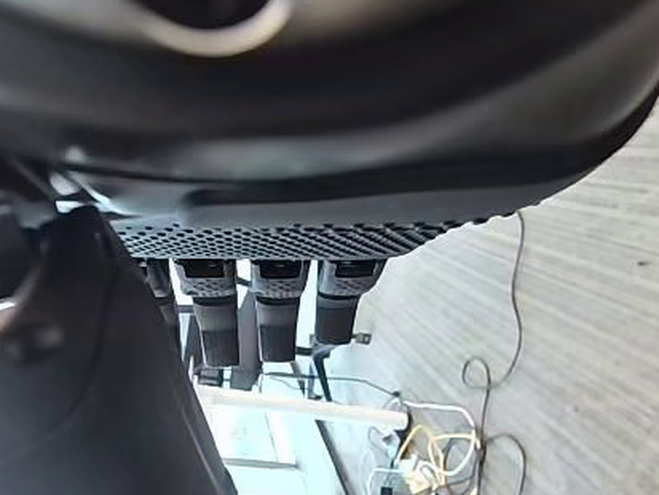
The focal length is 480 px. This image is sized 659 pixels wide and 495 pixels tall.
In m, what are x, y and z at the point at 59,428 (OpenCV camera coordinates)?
(-0.028, 0.019, 0.045)

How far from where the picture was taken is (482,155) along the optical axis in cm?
6.5

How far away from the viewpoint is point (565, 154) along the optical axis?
0.07 metres

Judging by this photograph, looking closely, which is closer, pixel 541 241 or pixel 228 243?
pixel 228 243

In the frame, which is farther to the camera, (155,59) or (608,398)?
(608,398)

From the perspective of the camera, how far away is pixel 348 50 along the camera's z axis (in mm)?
49

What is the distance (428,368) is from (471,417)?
26.6 centimetres

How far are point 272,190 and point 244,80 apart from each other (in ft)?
0.06

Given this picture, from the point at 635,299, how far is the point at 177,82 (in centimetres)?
104.2

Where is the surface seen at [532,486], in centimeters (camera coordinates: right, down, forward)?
(42.2, 50.3, 102.2)

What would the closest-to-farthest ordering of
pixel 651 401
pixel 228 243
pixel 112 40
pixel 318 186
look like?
1. pixel 112 40
2. pixel 318 186
3. pixel 228 243
4. pixel 651 401

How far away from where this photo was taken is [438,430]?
1.38 meters

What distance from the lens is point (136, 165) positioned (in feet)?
0.17

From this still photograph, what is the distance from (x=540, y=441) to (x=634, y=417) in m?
0.22

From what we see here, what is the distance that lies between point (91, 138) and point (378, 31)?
0.03m

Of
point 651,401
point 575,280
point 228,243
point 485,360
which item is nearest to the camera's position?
point 228,243

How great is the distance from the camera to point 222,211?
0.217 feet

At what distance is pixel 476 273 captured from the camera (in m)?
1.40

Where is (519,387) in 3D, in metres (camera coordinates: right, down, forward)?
(0.429, 0.322, 1.132)

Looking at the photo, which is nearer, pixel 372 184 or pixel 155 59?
pixel 155 59

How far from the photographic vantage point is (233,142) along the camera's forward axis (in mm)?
53

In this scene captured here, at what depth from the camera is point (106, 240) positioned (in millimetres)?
58

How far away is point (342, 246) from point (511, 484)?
117.8cm
